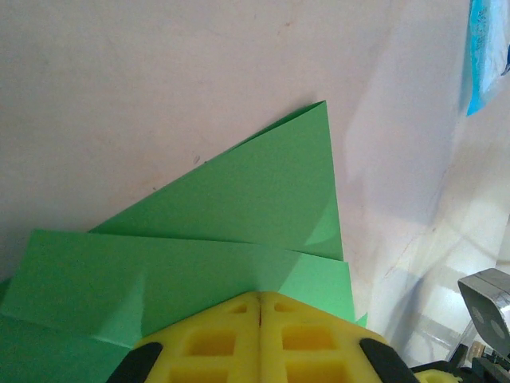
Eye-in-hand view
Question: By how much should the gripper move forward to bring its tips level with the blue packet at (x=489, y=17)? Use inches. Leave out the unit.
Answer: 5.1

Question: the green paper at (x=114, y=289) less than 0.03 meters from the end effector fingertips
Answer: No.

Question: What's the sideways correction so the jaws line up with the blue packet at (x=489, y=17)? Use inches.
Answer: right: 5.1

